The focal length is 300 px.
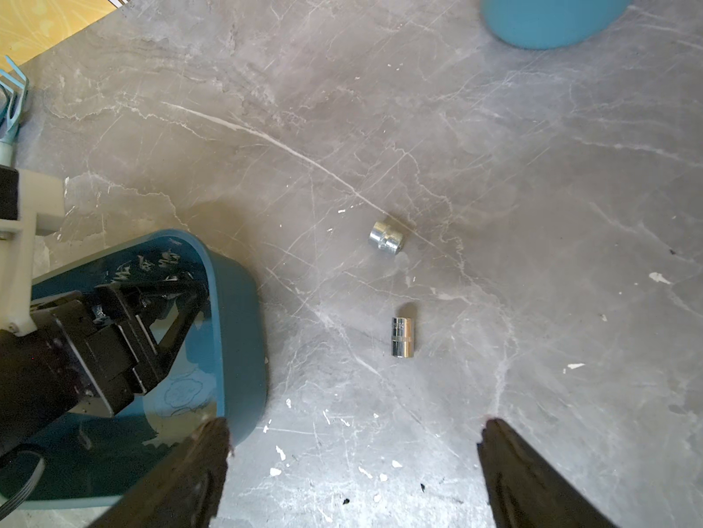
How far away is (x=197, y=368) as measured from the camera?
0.862ft

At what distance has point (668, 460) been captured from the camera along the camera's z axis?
167 millimetres

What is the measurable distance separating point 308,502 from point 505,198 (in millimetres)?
252

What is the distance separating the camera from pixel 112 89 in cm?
37.3

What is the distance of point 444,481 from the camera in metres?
0.196

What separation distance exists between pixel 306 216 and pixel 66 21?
1.597ft

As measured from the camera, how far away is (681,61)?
0.644 ft

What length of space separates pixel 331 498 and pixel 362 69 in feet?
1.072

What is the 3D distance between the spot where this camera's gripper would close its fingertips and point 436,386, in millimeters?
131

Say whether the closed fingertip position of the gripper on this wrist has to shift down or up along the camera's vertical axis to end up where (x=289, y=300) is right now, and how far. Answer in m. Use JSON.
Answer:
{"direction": "up", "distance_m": 0.022}

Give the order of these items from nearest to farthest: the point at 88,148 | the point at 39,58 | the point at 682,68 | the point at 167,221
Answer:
the point at 682,68, the point at 167,221, the point at 88,148, the point at 39,58

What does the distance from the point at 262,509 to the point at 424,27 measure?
391mm

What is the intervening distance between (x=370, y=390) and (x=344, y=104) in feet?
0.741

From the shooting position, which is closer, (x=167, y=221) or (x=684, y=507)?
(x=684, y=507)

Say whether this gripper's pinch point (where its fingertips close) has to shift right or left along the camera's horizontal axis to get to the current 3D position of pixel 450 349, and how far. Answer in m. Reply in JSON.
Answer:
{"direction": "right", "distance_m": 0.071}

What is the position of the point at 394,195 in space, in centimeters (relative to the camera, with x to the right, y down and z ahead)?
(3.5, -5.1, 23.8)

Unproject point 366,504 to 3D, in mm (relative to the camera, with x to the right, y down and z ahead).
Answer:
(10, 157, 208)

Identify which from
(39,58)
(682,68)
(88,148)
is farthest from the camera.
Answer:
(39,58)

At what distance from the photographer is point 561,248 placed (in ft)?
0.652

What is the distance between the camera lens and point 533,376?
0.192 metres

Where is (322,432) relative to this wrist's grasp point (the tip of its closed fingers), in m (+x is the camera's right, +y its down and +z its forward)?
(-0.020, 0.068, 0.130)

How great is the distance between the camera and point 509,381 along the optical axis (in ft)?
0.641

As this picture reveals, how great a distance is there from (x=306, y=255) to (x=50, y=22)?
1.721 ft

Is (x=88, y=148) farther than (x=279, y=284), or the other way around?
(x=88, y=148)

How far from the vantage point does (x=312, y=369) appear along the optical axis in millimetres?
235

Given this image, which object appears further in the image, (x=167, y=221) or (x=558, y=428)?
(x=167, y=221)

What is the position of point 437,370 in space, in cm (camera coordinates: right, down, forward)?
(6.0, 6.9, 20.8)
